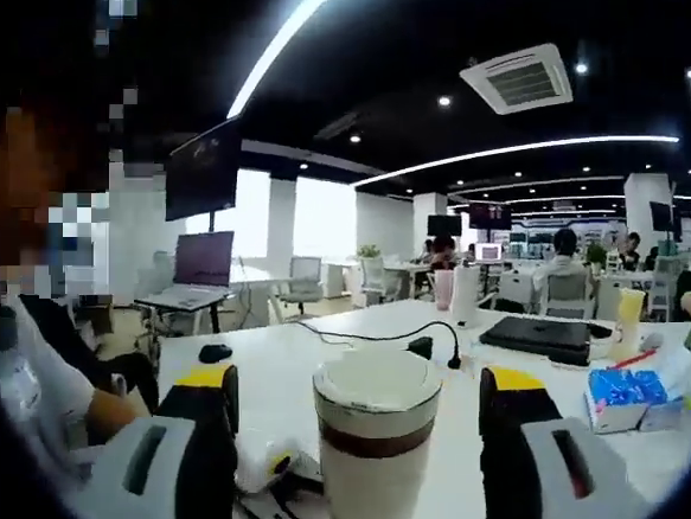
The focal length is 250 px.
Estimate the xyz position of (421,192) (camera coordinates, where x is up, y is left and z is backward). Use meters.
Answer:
(1.830, -2.059, -6.434)

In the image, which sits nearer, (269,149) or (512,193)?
(269,149)

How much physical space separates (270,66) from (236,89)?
93.3 centimetres

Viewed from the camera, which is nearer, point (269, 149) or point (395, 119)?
point (395, 119)

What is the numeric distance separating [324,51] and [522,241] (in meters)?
5.608

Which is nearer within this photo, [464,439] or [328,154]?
[464,439]

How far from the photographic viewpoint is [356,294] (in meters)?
4.353

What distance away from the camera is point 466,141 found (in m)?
3.408

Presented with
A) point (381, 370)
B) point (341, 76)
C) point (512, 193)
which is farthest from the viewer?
point (512, 193)

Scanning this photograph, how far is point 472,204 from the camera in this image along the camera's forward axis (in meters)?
2.706

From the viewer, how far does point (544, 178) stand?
3908 millimetres

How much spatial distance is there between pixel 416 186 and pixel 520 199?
2.848 m

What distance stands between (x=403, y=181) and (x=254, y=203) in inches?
140.54

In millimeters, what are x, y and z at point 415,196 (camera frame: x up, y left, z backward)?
(1762, -1931, -6598)

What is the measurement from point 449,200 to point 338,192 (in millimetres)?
3050

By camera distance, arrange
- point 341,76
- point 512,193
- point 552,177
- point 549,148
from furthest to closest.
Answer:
point 512,193
point 552,177
point 549,148
point 341,76

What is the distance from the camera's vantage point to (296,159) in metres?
4.664

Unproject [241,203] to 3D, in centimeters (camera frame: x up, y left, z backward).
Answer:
(105.3, 197.4, -435.1)

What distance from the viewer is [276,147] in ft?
12.568

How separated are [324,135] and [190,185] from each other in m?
3.342

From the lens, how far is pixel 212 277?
90.3cm

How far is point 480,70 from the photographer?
4.767 feet

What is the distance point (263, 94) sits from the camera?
2.500 m
